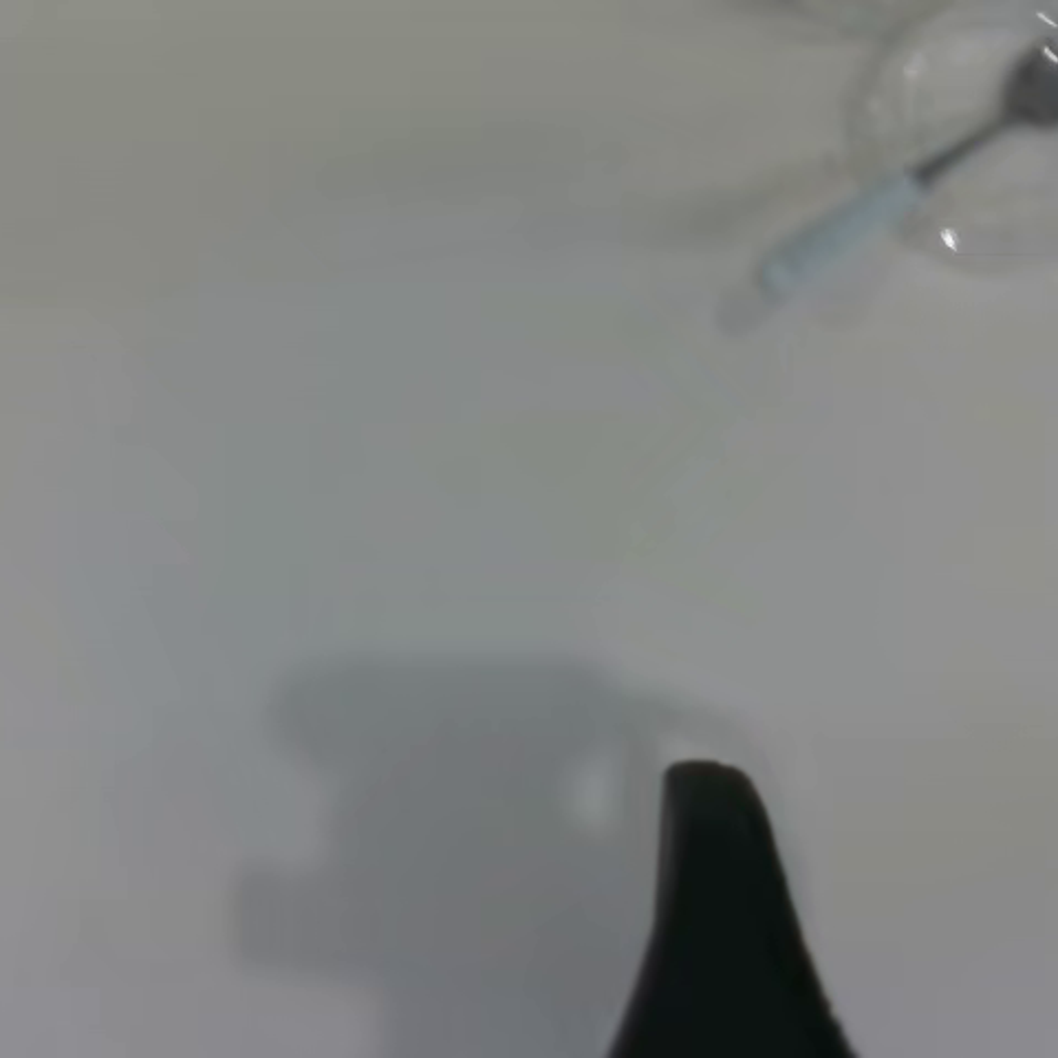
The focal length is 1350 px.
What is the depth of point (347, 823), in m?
0.405
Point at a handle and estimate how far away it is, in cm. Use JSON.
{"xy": [889, 199], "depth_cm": 42.6}
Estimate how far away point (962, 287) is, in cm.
42.2
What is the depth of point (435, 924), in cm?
40.0
